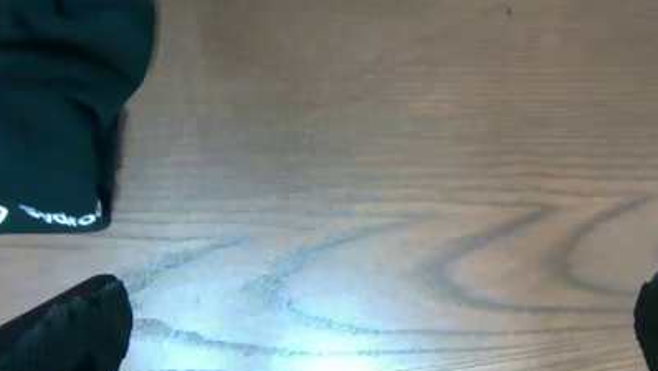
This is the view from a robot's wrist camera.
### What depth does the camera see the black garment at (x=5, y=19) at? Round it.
11 inches

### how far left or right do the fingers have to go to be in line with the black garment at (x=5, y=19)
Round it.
8 inches left

